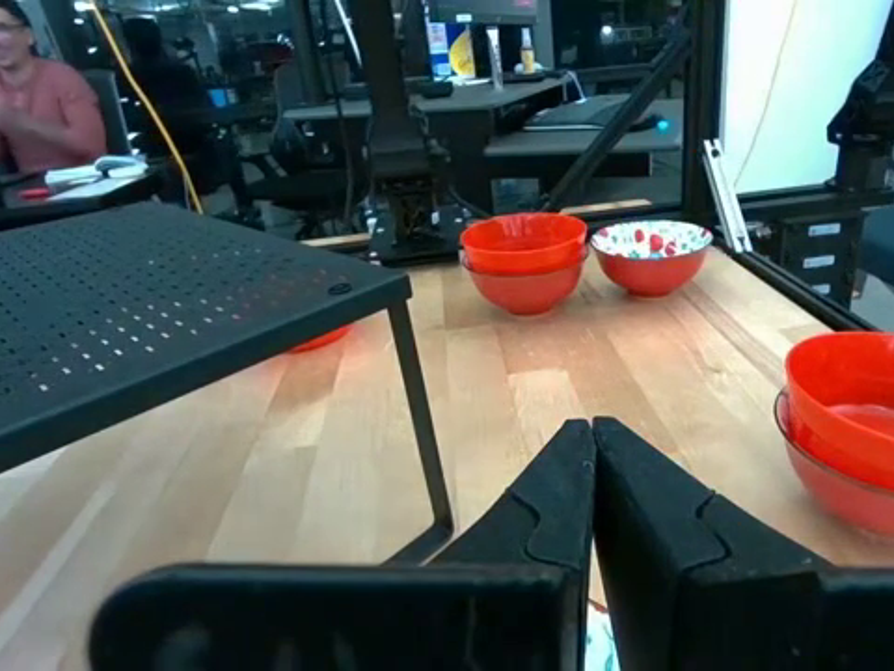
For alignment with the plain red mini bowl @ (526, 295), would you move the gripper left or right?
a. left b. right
a
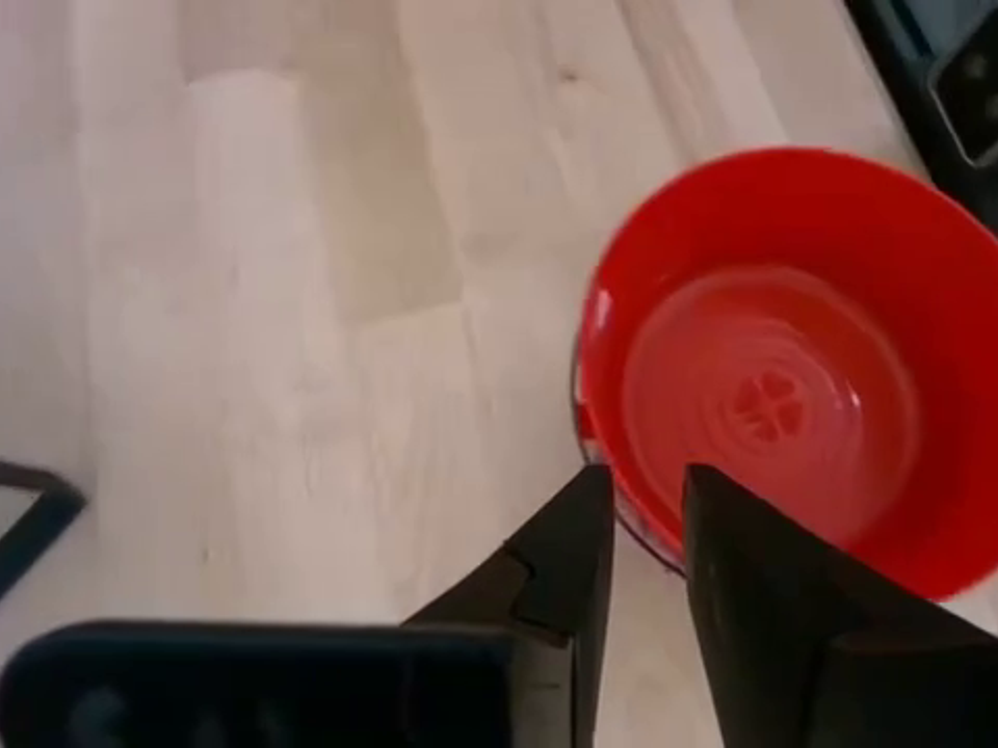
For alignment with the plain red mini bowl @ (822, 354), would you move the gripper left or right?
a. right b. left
a
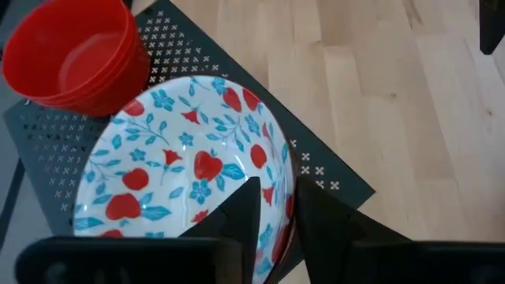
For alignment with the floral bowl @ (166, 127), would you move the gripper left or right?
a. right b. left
b
